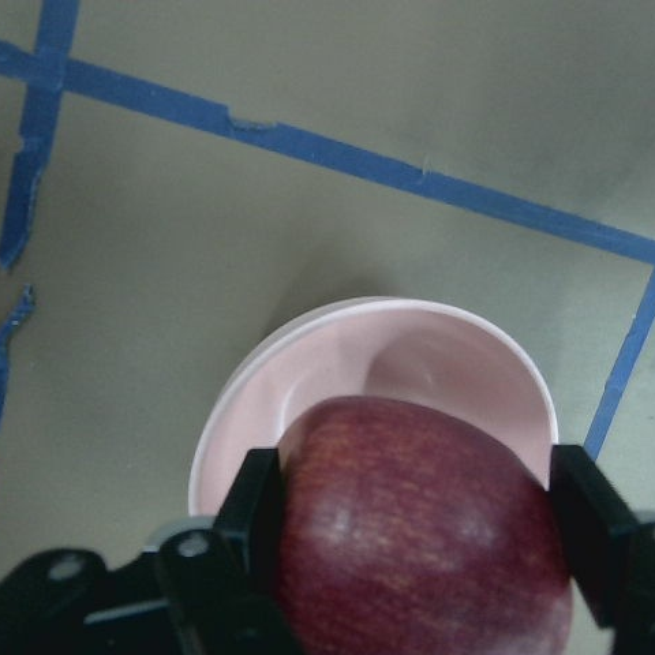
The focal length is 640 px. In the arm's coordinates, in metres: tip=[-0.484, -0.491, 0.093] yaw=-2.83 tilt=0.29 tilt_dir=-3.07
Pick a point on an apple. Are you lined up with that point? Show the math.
Apple: pixel (420, 546)
Going straight down, the gripper lands at: (413, 480)
Gap right in the image ≈ -0.012 m
Gap up in the image ≈ 0.008 m (as if seen from straight overhead; perspective puts the point's pixel below the landing spot)
Image right, in the arm's axes = (cos(yaw), sin(yaw)) = (cos(-2.83), sin(-2.83)) = (-0.952, -0.307)
Image up, in the arm's axes = (-sin(yaw), cos(yaw)) = (0.307, -0.952)
Move = gap right × image right + gap up × image up = -0.012 × (-0.952, -0.307) + 0.008 × (0.307, -0.952) = (0.014, -0.004) m
Target = tip + move = (-0.484, -0.491) + (0.014, -0.004) = (-0.470, -0.495) m
Distance to move = √(0.014² + (-0.004)²) = 0.015 m
Lined up (within 0.02 m)? 0.015 < 0.02, so yes
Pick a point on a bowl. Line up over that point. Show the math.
Bowl: pixel (435, 355)
Going straight down, the gripper lands at: (413, 480)
Gap right in the image ≈ 0.028 m
Gap up in the image ≈ 0.011 m
Image right, in the arm's axes = (cos(yaw), sin(yaw)) = (cos(-2.83), sin(-2.83)) = (-0.952, -0.307)
Image up, in the arm's axes = (-sin(yaw), cos(yaw)) = (0.307, -0.952)
Move = gap right × image right + gap up × image up = 0.028 × (-0.952, -0.307) + 0.011 × (0.307, -0.952) = (-0.023, -0.019) m
Target = tip + move = (-0.484, -0.491) + (-0.023, -0.019) = (-0.507, -0.510) m
Distance to move = √((-0.023)² + (-0.019)²) = 0.030 m
Lined up already (within 0.02 m)? 0.030 ≥ 0.02, so no
